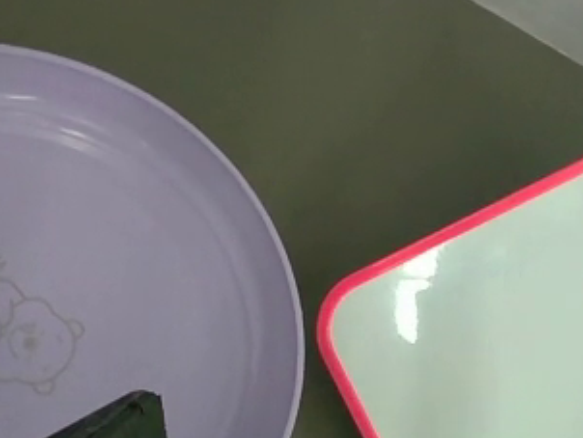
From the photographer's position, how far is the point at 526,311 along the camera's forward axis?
11.98 inches

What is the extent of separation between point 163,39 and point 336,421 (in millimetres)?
194

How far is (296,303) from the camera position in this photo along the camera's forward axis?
0.975 feet

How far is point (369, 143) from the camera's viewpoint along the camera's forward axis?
407mm

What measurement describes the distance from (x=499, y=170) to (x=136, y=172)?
23.4 cm

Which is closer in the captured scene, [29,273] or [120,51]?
[29,273]

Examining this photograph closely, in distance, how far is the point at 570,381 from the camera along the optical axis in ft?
0.986

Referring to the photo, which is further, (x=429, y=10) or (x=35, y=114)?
(x=429, y=10)

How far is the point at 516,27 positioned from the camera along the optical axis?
504 mm

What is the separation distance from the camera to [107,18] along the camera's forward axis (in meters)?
0.359

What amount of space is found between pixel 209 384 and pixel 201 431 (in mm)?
18

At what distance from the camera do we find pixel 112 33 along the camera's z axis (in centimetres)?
35.7

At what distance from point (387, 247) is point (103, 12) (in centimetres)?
17.2

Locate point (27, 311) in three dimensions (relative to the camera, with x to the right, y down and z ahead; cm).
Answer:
(-9.2, 3.3, 27.5)

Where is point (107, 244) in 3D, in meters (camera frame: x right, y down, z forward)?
(-0.069, 0.010, 0.294)

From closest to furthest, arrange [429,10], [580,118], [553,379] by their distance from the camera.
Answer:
1. [553,379]
2. [429,10]
3. [580,118]

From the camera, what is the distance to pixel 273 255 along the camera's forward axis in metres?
0.302

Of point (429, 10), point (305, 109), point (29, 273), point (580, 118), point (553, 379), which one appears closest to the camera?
point (29, 273)

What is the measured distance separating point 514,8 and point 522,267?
25.0 centimetres

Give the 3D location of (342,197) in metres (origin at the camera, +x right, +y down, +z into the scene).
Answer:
(0.026, -0.010, 0.385)

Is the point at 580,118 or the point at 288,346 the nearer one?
the point at 288,346

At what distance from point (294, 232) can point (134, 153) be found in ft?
0.302

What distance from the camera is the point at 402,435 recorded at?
0.305 m
